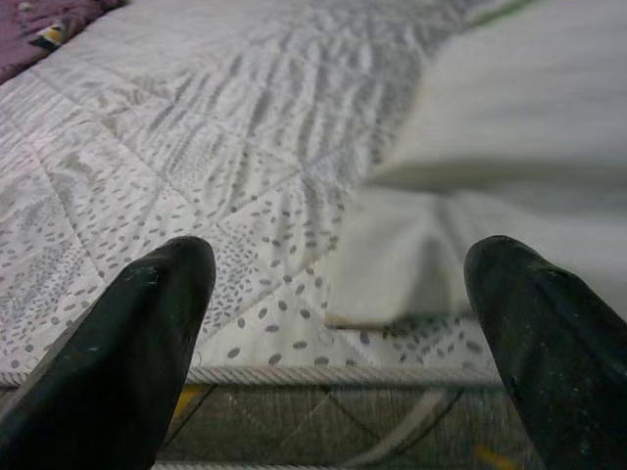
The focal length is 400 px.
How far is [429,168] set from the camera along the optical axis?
8.81 inches

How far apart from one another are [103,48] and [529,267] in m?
1.035

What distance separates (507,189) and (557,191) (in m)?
0.022

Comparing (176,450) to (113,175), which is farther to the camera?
(113,175)

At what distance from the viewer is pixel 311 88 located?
50.9 centimetres

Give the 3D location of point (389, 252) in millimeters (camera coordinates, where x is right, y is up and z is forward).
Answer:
(43, -11, 235)

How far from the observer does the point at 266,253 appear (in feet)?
0.990

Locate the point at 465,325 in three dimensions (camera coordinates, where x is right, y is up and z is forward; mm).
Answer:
(85, -52, 227)

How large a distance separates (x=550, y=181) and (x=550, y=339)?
136 mm

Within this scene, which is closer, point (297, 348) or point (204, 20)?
point (297, 348)

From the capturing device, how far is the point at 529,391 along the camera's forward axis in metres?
0.073

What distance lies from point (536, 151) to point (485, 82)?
46 mm

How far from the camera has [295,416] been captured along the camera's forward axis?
0.227 m

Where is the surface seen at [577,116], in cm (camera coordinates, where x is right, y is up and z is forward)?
(11.4, 5.2, 17.3)

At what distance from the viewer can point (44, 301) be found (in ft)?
1.029

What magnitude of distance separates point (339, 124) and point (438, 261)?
242 mm

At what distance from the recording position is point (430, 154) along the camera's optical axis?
22.1 centimetres

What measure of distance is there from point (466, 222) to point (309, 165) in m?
0.199

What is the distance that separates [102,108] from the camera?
60.2 cm

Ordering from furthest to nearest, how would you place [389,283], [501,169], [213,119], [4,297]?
1. [213,119]
2. [4,297]
3. [389,283]
4. [501,169]

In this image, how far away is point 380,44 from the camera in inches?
23.00

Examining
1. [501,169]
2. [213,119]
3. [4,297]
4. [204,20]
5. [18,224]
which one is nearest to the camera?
[501,169]
